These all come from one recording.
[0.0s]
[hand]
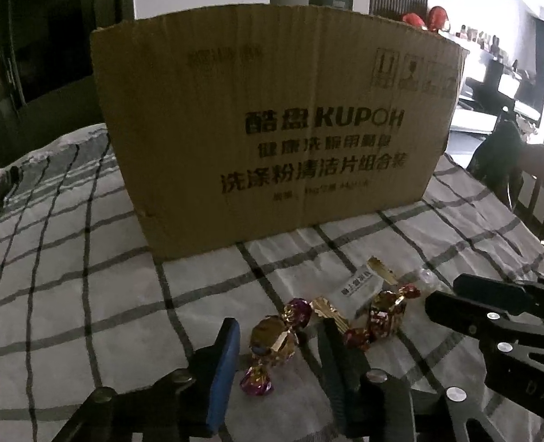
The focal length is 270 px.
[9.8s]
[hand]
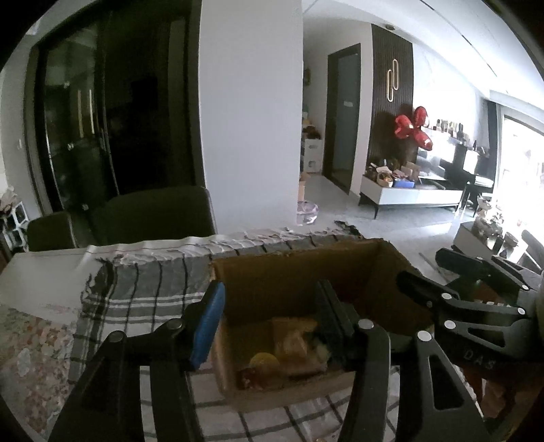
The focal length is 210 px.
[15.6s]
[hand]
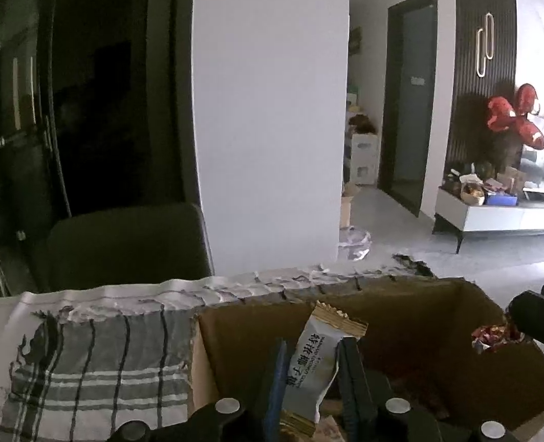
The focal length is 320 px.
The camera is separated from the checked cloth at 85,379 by 13 inches.
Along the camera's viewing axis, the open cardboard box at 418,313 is 10 inches out.
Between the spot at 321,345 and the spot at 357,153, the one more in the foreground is the spot at 321,345.
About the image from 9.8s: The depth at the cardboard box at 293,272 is 10 inches.
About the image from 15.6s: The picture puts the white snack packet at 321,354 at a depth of 5 inches.
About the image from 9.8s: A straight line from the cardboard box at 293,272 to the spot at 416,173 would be 103 inches long.
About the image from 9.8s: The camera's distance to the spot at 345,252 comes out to 10 inches.
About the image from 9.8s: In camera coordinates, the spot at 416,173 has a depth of 80 inches.
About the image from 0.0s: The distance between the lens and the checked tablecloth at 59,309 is 6 inches.
